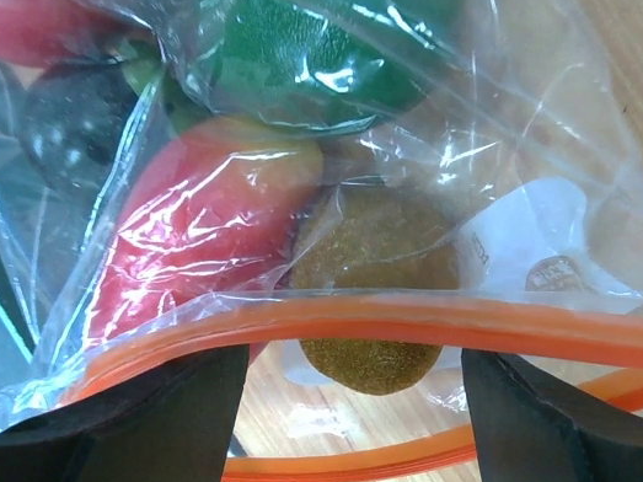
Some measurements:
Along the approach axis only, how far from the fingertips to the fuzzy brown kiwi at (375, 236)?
2.7 cm
